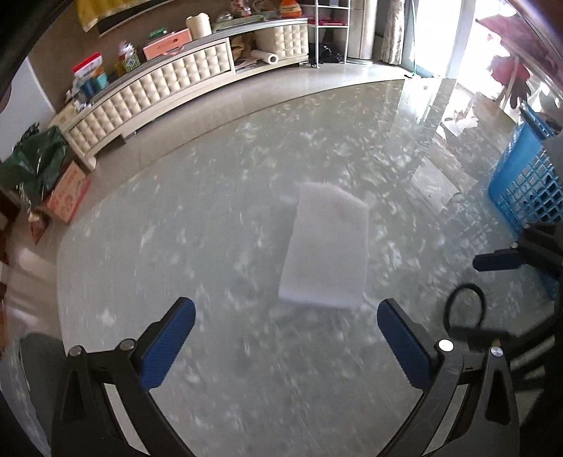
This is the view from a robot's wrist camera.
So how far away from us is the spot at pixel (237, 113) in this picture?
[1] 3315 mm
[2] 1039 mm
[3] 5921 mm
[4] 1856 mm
2
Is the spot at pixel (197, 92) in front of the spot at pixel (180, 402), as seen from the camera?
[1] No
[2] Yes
1
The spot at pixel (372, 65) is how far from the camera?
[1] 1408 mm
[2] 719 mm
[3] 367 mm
1
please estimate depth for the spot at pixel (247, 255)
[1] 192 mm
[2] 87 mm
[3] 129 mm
1
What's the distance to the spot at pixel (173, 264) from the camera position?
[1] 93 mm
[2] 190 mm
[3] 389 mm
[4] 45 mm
2
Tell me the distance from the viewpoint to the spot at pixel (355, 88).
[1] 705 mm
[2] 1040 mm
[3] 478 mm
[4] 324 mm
4
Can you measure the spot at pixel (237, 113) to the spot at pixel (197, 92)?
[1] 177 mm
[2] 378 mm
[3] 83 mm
2
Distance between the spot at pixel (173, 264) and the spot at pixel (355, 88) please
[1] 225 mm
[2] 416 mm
2
